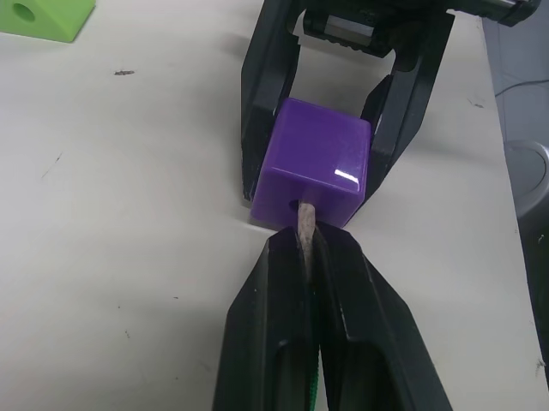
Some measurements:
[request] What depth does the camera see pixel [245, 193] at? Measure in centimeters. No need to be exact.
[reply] 11 centimeters
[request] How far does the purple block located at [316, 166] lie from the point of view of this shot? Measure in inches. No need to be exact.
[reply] 4 inches
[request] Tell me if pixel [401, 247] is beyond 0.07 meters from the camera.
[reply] yep
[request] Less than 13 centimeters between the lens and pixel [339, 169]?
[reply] yep
